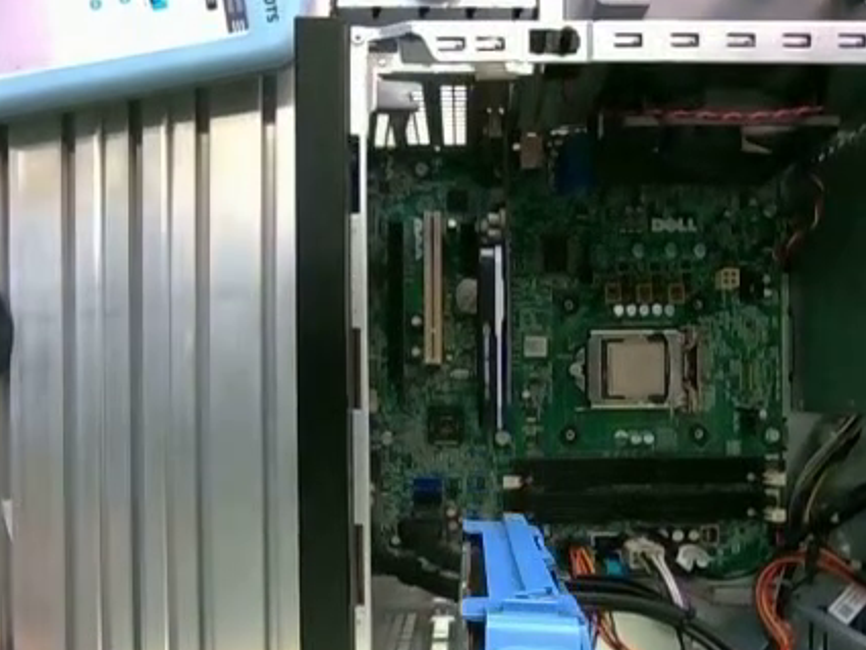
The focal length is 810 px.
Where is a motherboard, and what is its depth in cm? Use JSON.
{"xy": [575, 339], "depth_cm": 46.5}
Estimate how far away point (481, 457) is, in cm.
46.3
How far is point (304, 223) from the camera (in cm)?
30.5
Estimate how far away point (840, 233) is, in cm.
41.2
